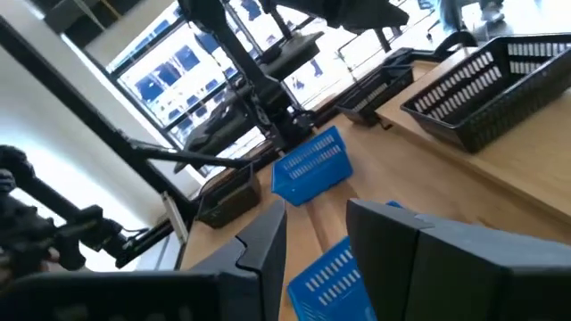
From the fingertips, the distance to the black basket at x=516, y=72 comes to 39.3 centimeters.
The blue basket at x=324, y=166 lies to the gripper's right.
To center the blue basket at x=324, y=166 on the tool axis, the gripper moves 4.3 centimeters right and 12.6 centimeters down.
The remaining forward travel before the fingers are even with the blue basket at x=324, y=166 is 36.5 centimeters.
